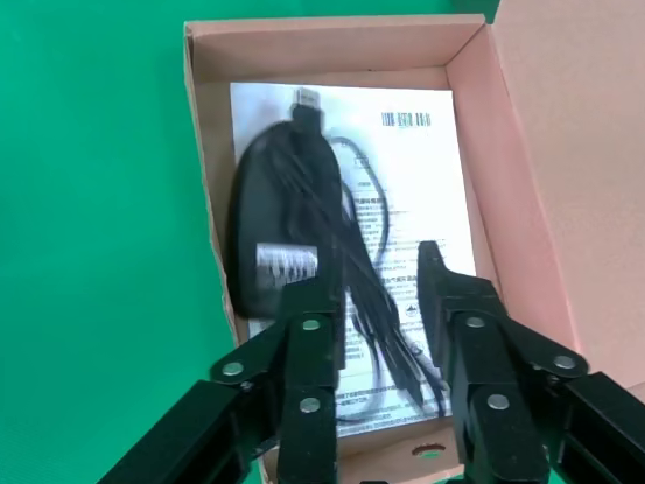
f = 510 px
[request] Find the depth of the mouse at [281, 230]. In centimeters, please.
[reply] roughly 27.1 cm
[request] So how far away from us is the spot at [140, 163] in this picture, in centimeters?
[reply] roughly 29.0 cm
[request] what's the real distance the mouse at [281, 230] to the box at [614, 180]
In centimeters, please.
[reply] roughly 19.7 cm
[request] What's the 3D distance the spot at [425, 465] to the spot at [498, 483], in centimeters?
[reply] roughly 20.9 cm
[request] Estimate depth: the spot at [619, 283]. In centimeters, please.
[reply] roughly 28.0 cm
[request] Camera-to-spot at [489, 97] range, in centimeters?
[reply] roughly 29.9 cm
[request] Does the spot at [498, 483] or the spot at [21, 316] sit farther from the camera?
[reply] the spot at [21, 316]
